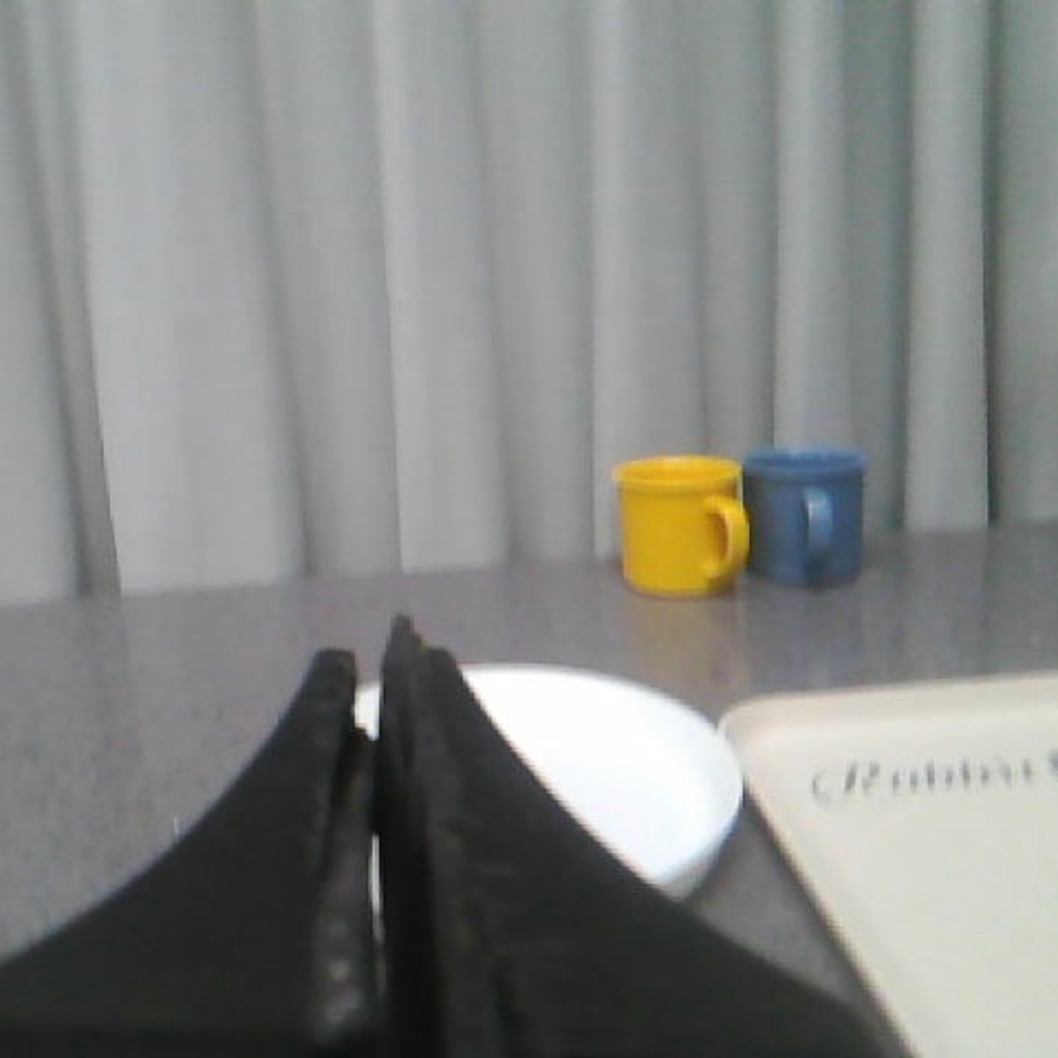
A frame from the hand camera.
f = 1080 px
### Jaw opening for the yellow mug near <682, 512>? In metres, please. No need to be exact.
About 0.08m

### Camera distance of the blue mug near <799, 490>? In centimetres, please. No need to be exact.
About 63cm

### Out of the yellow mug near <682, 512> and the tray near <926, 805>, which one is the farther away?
The yellow mug

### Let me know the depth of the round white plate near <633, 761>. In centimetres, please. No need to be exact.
About 44cm

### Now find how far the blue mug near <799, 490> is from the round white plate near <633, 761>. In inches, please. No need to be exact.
About 10in

